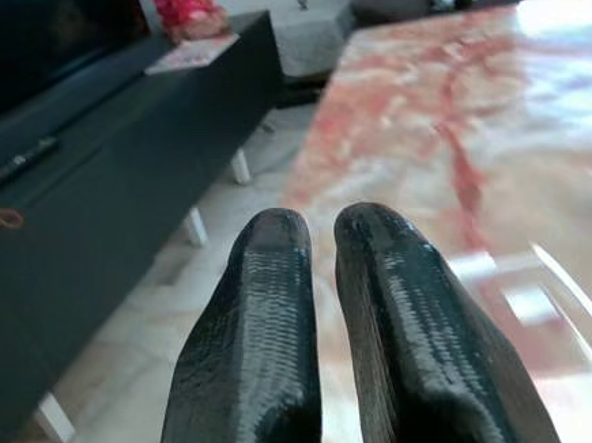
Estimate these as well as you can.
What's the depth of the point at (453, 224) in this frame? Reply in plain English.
Estimated at 36.7 centimeters.

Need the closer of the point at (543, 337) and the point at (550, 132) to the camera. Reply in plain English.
Looks like the point at (543, 337).

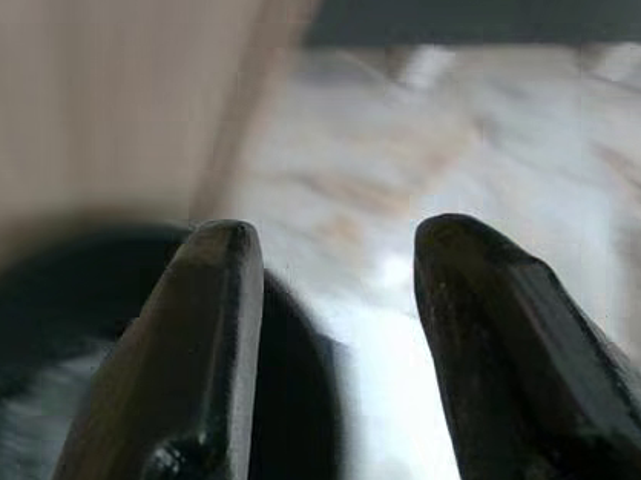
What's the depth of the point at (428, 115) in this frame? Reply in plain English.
Estimated at 89.3 centimeters.

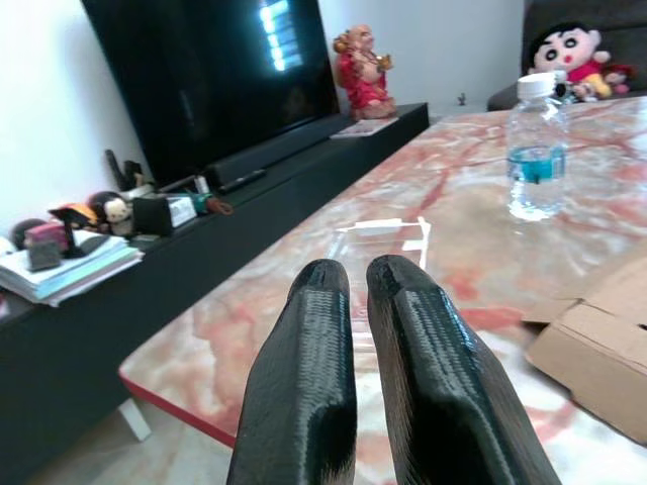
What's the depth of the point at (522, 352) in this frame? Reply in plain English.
Estimated at 25.6 centimeters.

